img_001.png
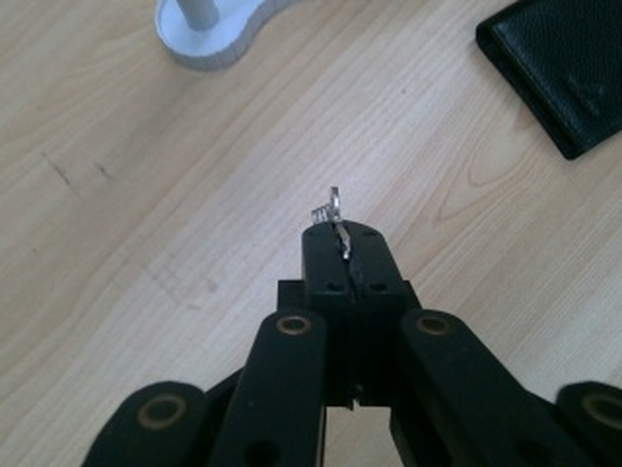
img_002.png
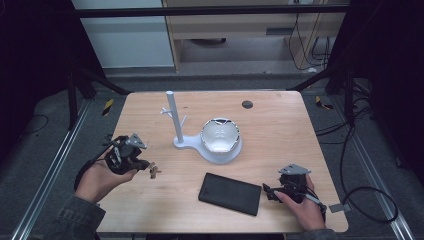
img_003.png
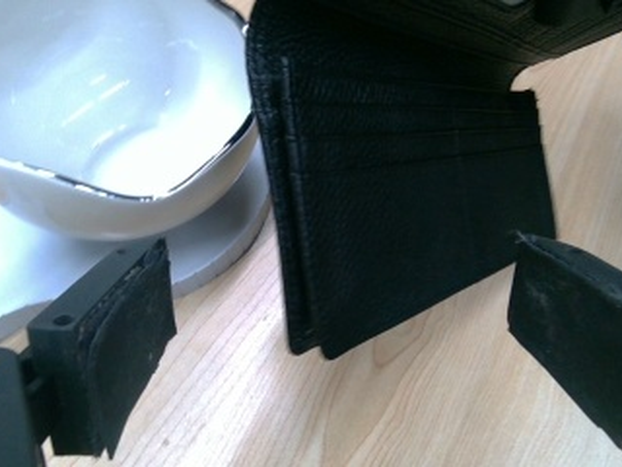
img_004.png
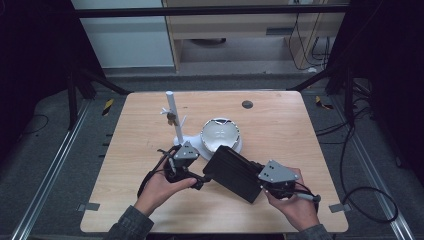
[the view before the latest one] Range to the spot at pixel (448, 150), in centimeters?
18.8
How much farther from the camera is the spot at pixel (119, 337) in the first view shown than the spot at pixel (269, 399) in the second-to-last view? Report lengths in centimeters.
4.5
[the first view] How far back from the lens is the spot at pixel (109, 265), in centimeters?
24.2
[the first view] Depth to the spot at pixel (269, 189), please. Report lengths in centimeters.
24.6
